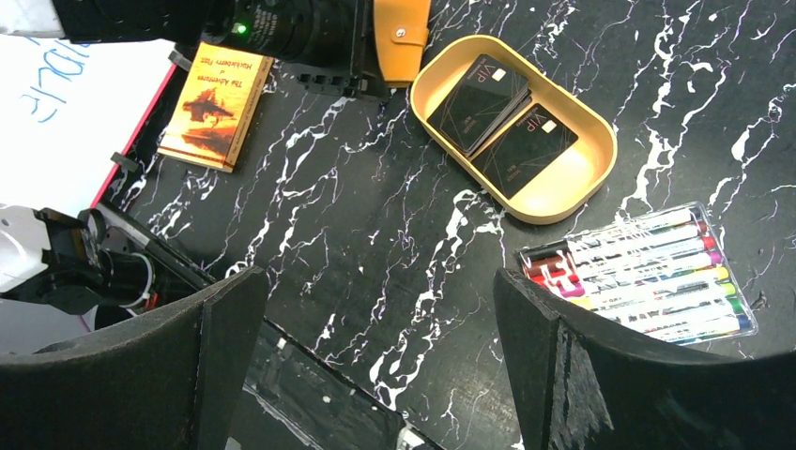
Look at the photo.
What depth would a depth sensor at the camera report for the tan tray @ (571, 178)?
approximately 356 mm
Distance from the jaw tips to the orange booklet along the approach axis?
approximately 342 mm
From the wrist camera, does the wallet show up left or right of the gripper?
right
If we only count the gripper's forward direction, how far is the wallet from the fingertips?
approximately 329 mm
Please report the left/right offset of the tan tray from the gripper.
162 mm to the right
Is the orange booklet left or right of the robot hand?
left
